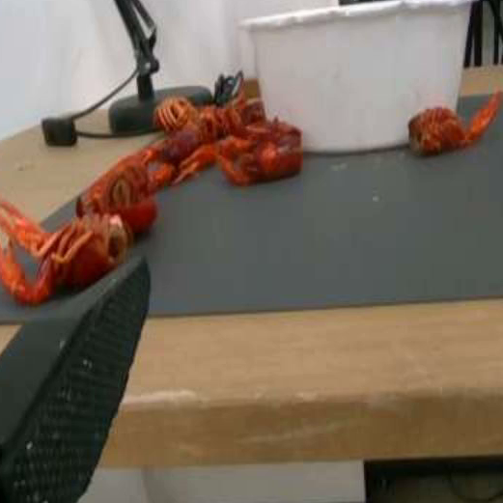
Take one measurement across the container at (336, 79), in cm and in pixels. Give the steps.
Real size ~ 17.8 cm
Endpoints: (261, 89), (461, 65)
Size in the image = sqrt((461 - 261)**2 + (89 - 65)**2) = 201 px
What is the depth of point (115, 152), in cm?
53.8
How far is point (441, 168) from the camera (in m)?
0.35
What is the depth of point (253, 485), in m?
1.06
